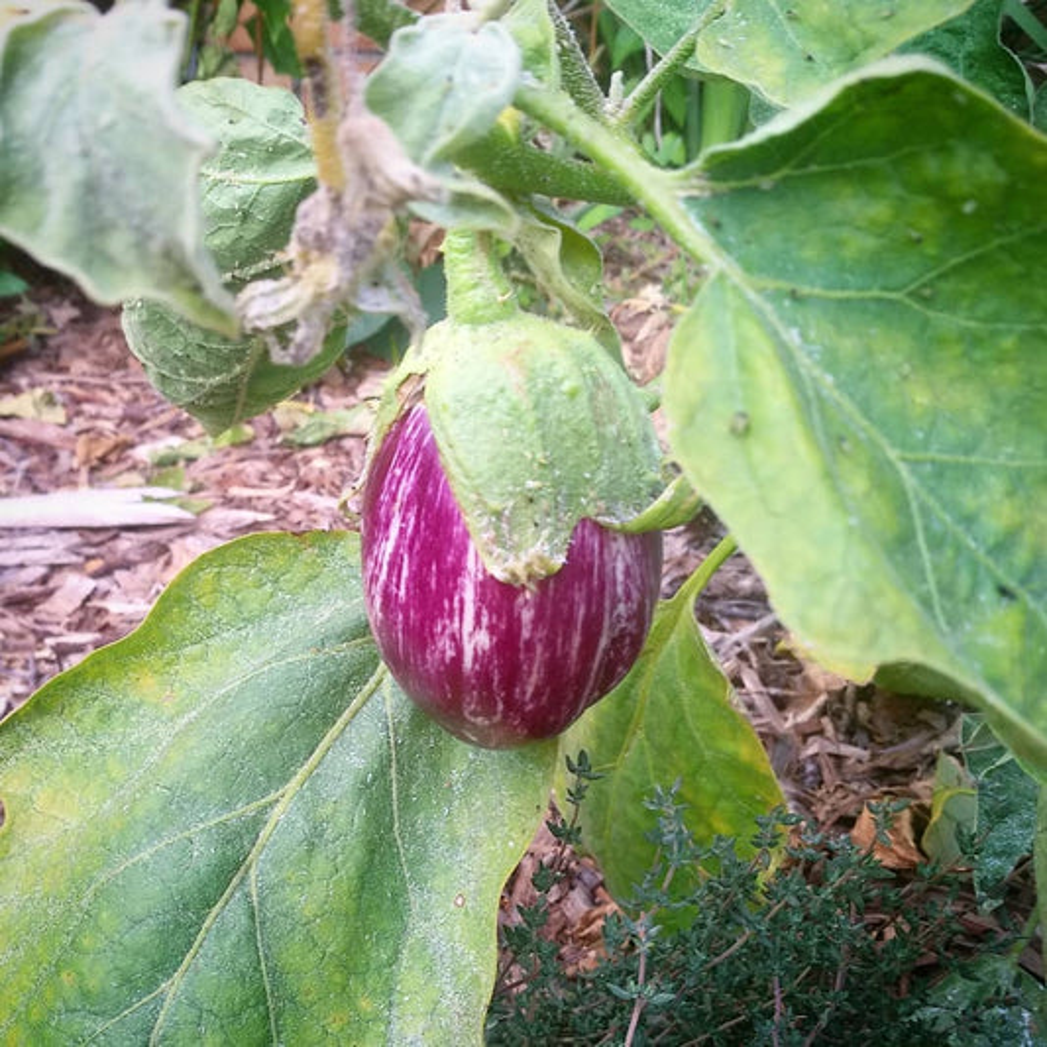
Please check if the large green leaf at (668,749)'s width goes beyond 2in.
yes

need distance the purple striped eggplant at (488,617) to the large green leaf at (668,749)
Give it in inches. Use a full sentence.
The distance from the purple striped eggplant at (488,617) to the large green leaf at (668,749) is 7.2in.

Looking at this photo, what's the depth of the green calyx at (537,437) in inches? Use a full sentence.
The range from the camera to the green calyx at (537,437) is 17.3in.

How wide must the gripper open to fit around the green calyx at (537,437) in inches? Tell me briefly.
The green calyx at (537,437) measures 2.3in across.

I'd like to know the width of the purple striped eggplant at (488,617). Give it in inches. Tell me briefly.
Width-wise, the purple striped eggplant at (488,617) comes in at 2.9in.

